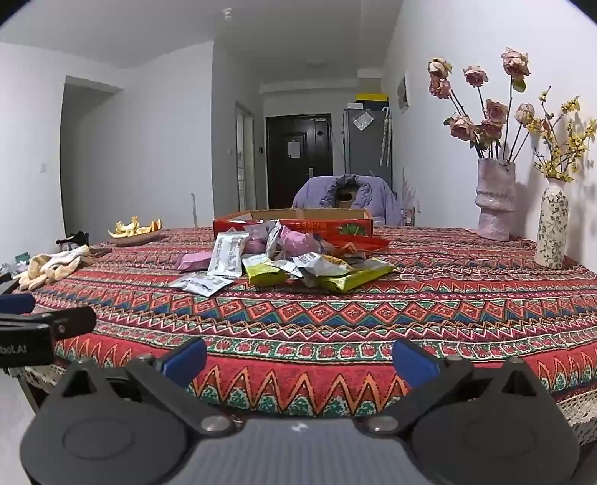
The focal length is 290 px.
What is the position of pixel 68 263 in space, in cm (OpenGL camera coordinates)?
(-53.7, -3.0, -50.7)

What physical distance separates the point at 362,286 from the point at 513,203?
0.624 m

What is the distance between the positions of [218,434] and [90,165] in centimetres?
443.1

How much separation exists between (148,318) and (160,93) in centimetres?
354.0

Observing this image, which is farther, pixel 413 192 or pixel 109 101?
pixel 109 101

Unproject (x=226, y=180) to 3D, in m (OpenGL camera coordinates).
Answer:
(-0.898, 0.787, -3.449)

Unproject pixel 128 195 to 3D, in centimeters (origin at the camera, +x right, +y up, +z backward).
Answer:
(-216.7, 66.0, -317.4)

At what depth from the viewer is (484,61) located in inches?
30.57

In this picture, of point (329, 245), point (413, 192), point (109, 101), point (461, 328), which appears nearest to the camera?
point (461, 328)

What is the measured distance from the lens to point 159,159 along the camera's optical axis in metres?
3.029

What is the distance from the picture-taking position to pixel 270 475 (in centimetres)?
3.6

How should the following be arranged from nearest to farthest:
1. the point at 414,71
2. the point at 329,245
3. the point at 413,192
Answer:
the point at 329,245
the point at 414,71
the point at 413,192

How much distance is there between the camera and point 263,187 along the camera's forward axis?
5.014 meters

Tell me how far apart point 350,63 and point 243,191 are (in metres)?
2.526

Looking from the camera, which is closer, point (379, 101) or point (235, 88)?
point (379, 101)

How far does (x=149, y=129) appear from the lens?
9.722 ft

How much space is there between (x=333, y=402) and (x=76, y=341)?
0.281 metres

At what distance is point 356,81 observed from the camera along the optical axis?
413.1 centimetres

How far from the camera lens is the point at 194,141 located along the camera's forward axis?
9.649ft

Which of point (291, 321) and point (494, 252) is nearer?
point (291, 321)

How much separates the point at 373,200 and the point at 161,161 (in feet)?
8.753

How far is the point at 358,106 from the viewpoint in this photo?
3068 millimetres

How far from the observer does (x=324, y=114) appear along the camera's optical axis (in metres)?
4.781
